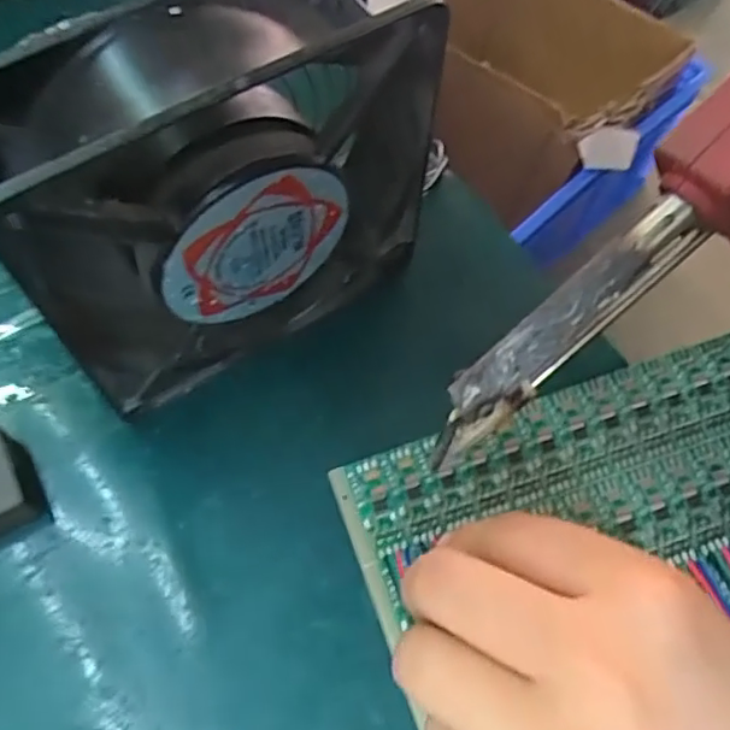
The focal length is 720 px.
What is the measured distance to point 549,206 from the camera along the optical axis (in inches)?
34.40

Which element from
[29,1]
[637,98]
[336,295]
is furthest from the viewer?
[637,98]

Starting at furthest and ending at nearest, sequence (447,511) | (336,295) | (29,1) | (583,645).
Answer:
1. (29,1)
2. (336,295)
3. (447,511)
4. (583,645)

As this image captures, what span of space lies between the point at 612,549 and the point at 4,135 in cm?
17.4

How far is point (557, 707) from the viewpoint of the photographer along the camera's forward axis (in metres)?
0.15

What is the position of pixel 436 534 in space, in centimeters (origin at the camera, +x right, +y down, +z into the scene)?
(2.3, 5.4, 23.3)

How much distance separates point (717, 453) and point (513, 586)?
0.375 ft

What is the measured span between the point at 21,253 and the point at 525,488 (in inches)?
6.60

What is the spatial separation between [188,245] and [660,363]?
6.73 inches

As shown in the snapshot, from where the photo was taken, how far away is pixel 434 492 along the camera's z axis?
23.8cm

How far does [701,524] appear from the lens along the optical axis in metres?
0.24

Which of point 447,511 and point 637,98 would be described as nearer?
point 447,511

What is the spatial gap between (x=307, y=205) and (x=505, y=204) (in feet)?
2.67

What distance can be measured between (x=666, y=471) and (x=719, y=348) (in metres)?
0.05

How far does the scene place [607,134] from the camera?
0.89m

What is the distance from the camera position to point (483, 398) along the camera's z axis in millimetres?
203

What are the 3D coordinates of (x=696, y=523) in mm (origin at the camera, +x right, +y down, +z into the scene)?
(106, 51, 237)

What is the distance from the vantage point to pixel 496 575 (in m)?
0.17

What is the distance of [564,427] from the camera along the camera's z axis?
24.8cm

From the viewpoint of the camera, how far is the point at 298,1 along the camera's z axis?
182 mm

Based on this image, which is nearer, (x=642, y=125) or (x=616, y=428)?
(x=616, y=428)

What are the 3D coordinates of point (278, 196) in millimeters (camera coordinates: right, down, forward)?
(-23, -45, 190)
